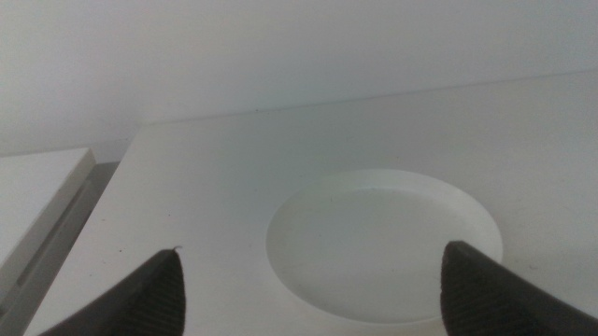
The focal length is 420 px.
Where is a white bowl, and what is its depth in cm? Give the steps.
Location: (383, 244)
Opposite edges: (265, 246), (502, 246)
Size in pixels = 502 - 265 = 237 px
Physical size ≈ 17.8 cm
Distance from the camera = focal length × physical size / size in pixels = 420 × 17.8 / 237 = 31.5 cm
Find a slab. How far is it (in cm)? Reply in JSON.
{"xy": [38, 195], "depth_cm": 46.8}
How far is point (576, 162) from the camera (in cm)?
41.9
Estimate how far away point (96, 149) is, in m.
0.631
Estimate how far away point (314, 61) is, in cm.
58.5
